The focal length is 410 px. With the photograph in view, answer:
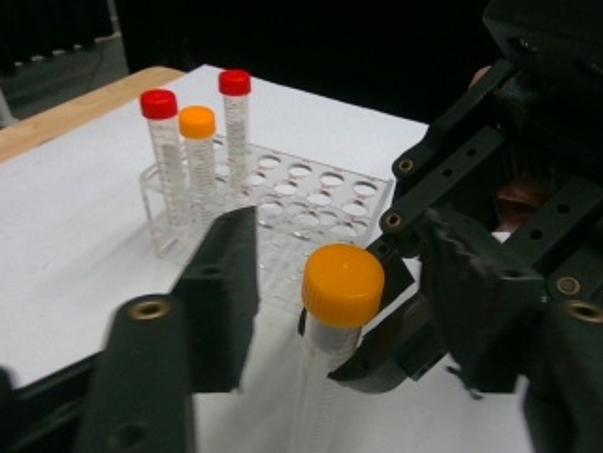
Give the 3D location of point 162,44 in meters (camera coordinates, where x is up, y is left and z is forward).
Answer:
(0.619, 0.472, 1.390)

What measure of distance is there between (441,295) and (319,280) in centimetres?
3.1

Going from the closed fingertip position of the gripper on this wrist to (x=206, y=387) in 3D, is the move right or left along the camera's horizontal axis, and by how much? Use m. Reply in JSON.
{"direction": "left", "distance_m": 0.029}

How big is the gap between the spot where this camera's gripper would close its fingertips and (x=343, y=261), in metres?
0.004

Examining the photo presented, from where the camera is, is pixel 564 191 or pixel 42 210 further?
pixel 42 210

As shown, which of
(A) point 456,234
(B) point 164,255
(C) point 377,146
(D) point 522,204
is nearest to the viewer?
(A) point 456,234

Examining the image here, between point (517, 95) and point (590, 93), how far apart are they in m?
0.023

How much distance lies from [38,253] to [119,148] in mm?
156

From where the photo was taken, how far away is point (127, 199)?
0.364m

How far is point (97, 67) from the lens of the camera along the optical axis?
211.2 cm

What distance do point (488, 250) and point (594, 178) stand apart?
0.220 ft

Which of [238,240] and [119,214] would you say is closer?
[238,240]

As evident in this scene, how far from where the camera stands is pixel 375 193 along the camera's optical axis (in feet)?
0.900

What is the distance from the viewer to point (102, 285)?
0.952ft

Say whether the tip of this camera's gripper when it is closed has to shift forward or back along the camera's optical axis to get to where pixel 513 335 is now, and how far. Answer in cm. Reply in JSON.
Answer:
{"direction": "back", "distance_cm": 4.3}

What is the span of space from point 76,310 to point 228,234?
23.3 cm

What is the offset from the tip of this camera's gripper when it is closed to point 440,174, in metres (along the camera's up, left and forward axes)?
(0.026, -0.039, 0.032)

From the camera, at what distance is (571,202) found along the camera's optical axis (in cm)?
11.4

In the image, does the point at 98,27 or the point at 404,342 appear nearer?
the point at 404,342

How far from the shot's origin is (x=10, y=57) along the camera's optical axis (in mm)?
1951

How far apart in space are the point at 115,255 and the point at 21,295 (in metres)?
0.065

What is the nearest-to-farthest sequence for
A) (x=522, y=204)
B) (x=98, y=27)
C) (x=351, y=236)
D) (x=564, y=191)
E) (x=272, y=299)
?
(x=564, y=191) → (x=522, y=204) → (x=351, y=236) → (x=272, y=299) → (x=98, y=27)

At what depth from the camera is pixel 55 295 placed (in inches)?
11.06

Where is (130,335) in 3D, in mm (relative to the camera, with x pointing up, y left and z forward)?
(-17, 27, 64)

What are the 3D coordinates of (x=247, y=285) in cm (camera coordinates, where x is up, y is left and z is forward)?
(-1.3, 1.2, 9.2)

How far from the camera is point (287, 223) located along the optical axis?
0.251 m

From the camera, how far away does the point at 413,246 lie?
0.477 feet
